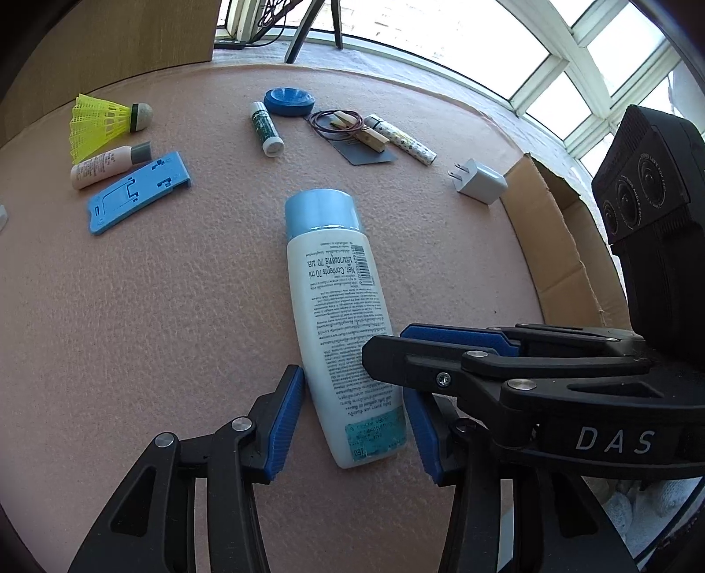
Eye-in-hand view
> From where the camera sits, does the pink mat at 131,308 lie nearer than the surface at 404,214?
yes
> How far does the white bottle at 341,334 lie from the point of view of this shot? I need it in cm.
11.8 cm
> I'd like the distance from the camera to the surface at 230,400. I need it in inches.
4.4 in
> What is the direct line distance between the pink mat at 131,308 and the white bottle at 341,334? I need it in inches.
4.4 in
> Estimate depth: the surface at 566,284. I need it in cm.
19.3 cm
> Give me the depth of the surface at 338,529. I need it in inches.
4.0 in
